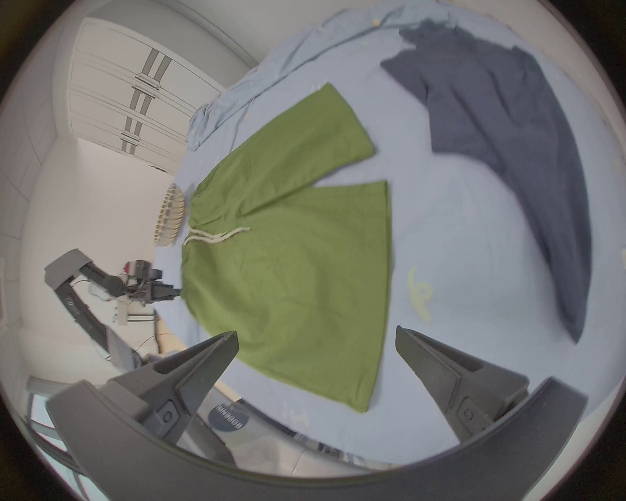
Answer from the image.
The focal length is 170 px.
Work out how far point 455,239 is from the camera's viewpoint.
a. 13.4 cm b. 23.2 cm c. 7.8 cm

a.

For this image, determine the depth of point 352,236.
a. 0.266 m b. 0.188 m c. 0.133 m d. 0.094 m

b.

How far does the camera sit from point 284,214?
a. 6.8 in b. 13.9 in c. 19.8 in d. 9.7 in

d.

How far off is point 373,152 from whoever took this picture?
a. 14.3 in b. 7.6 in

b.

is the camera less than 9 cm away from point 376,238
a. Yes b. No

b.

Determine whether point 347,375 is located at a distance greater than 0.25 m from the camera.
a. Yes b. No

b.

